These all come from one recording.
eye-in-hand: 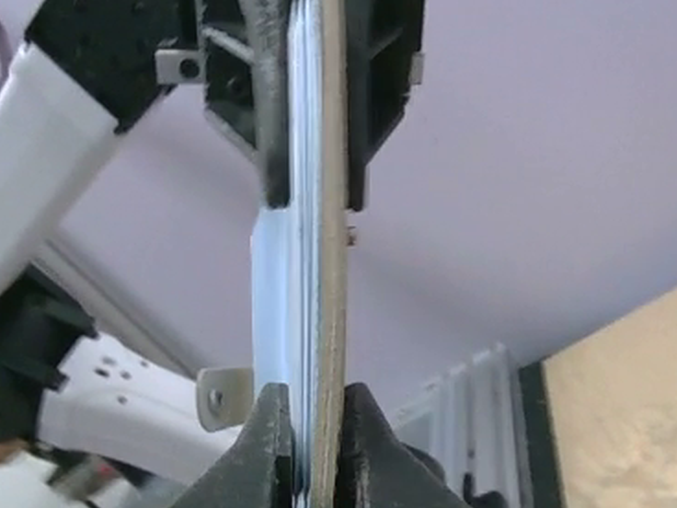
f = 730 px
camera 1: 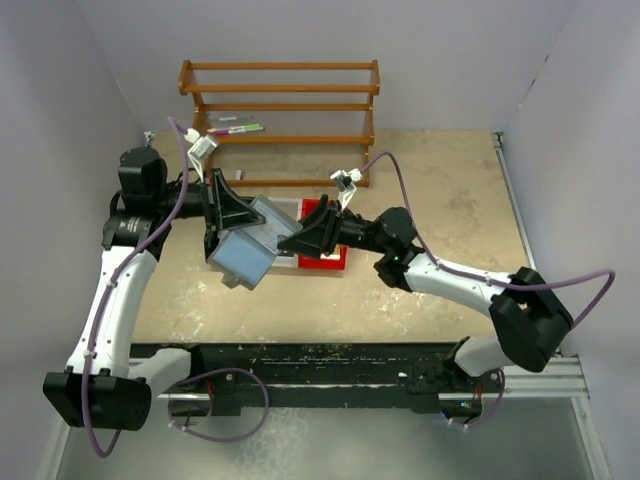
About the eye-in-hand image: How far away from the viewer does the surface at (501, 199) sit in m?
0.668 m
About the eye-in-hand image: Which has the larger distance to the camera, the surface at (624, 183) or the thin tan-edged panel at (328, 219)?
The surface at (624, 183)
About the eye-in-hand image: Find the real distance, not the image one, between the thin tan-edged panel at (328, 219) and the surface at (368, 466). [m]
0.036 m
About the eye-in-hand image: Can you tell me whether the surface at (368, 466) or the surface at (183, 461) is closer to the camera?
The surface at (368, 466)
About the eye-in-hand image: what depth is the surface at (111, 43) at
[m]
0.294 m
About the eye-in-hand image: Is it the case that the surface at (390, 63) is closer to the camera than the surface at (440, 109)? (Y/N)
Y
